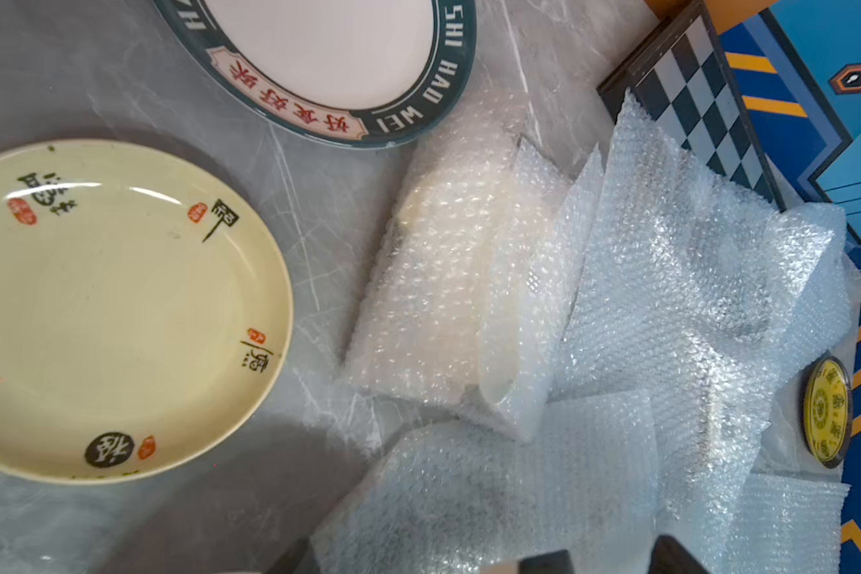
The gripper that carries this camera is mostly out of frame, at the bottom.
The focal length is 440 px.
Euclidean distance to the bubble wrap sheet at pixel (468, 497) from fingertips:
24.6 cm.
approach-axis distance from the fingertips to the cream plate at pixel (83, 287):
13.3 cm.
wrist-cam end effector alignment to the cream plate at pixel (83, 287):
19.5 cm to the left, 0.2 cm up.
